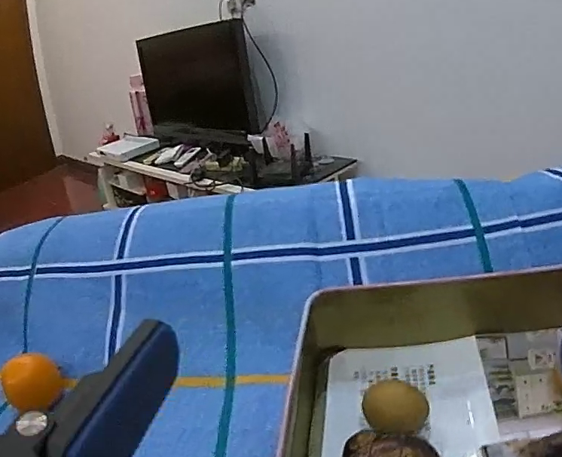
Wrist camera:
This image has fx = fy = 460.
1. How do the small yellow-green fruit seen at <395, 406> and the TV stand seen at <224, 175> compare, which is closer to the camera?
The small yellow-green fruit
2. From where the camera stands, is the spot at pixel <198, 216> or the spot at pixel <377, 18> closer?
The spot at pixel <198, 216>
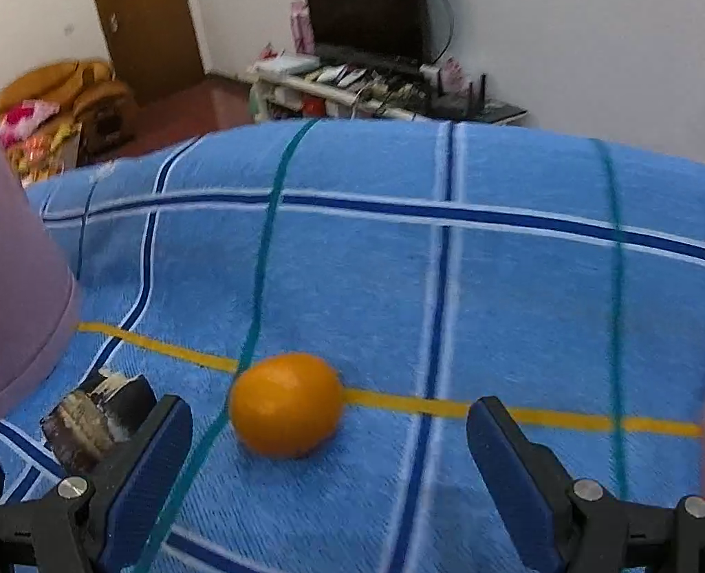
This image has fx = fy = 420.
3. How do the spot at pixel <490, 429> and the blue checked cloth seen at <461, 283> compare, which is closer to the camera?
The spot at pixel <490, 429>
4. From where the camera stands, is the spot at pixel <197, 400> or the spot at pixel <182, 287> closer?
The spot at pixel <197, 400>
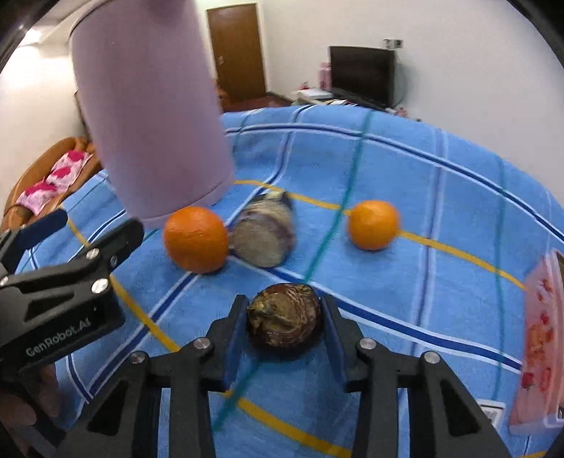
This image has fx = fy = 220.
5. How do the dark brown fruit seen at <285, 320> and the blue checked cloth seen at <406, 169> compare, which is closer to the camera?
The dark brown fruit
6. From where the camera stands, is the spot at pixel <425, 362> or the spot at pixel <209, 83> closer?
The spot at pixel <425, 362>
